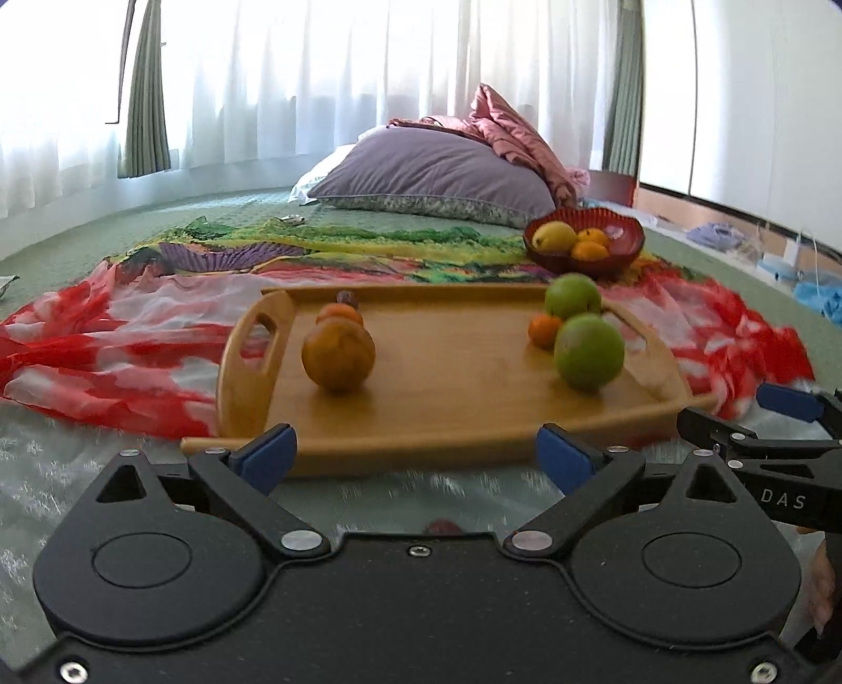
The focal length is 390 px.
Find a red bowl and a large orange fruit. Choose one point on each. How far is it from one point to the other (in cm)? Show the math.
Red bowl: at (621, 238), depth ≈ 62.0 cm
Large orange fruit: at (338, 356), depth ≈ 25.7 cm
Gap in the image plane ≈ 45.2 cm
Depth gap = 62.0 - 25.7 = 36.3 cm
Straight-line distance = sqrt(gap in the image plane^2 + depth gap^2) = sqrt(45.2^2 + 36.3^2) = 58.0 cm
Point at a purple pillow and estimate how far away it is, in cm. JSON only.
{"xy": [431, 171], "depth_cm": 97.1}
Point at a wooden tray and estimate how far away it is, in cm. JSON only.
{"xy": [452, 414], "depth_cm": 26.5}
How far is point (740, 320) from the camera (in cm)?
43.1
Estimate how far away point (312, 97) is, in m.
1.423
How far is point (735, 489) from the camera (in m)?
0.063
